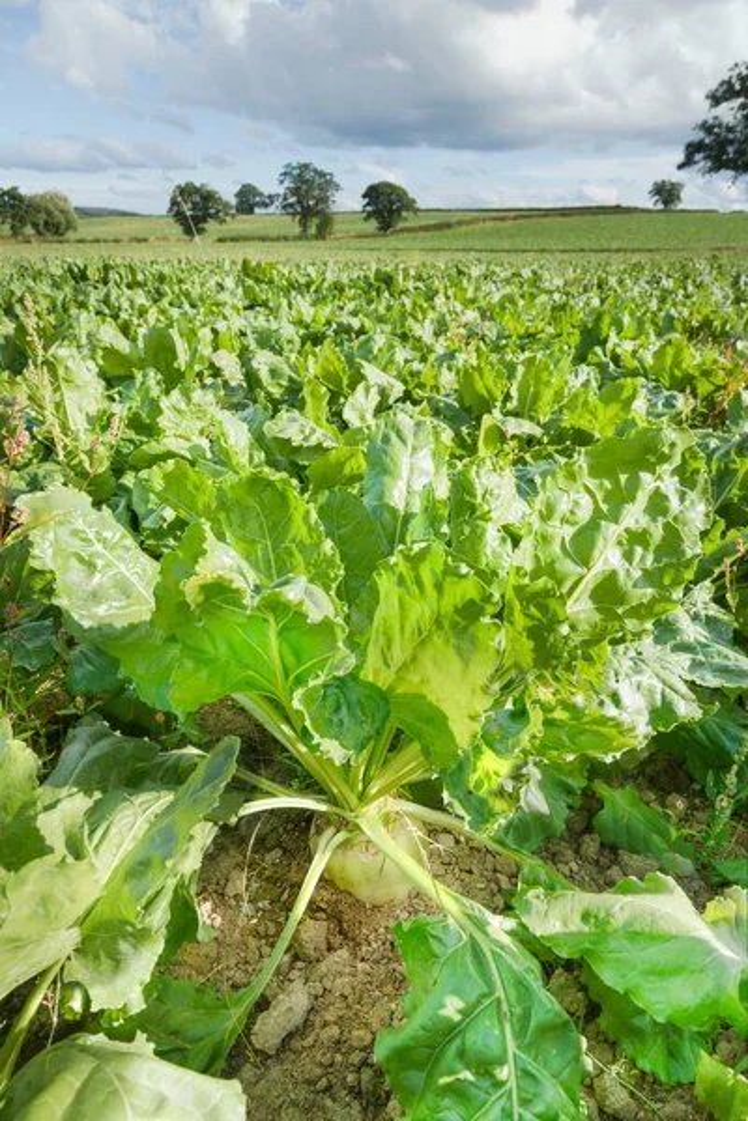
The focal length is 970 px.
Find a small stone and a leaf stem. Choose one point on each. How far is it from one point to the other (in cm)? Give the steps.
Small stone: at (281, 1019), depth ≈ 90.7 cm
Leaf stem: at (290, 925), depth ≈ 89.8 cm
Difference across the image ≈ 9.1 cm
Depth difference = 90.7 - 89.8 = 0.9 cm
Distance = √(difference across the image² + depth difference²) = √(9.1² + 0.9²) = 9.1 cm
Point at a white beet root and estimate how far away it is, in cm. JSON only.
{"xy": [376, 865], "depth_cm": 96.8}
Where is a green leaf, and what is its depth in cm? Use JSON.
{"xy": [148, 890], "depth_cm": 76.3}
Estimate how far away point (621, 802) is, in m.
1.097
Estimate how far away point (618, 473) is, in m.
0.931
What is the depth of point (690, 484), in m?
0.943
